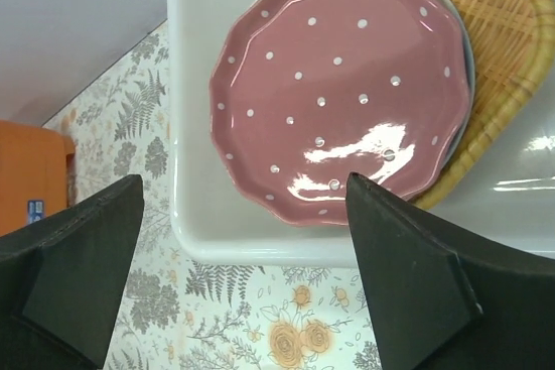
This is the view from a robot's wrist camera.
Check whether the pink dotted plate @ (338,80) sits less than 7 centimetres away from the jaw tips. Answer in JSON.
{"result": false}

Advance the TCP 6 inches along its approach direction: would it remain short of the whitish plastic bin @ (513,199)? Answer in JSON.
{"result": false}

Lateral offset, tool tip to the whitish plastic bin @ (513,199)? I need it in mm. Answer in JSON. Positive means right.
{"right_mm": 195}

